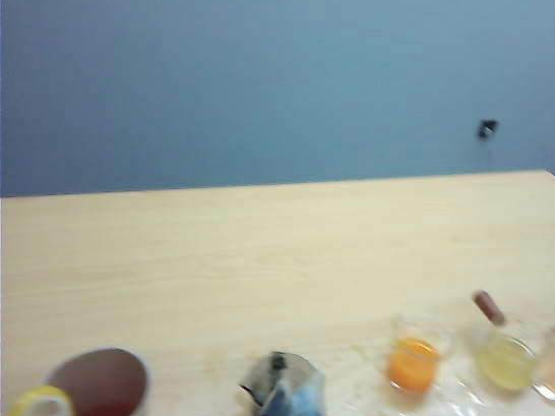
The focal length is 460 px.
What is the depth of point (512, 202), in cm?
83.8
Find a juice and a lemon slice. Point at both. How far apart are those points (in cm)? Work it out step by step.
Juice: at (506, 361), depth: about 49.1 cm
Lemon slice: at (44, 406), depth: about 30.2 cm
Difference in the image plane: about 37.3 cm
Depth difference = 49.1 - 30.2 = 18.9 cm
Total distance = sqrt(difference in the image plane^2 + depth difference^2) = sqrt(37.3^2 + 18.9^2) = 41.8 cm
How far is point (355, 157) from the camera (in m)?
2.111
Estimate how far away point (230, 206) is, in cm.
70.5
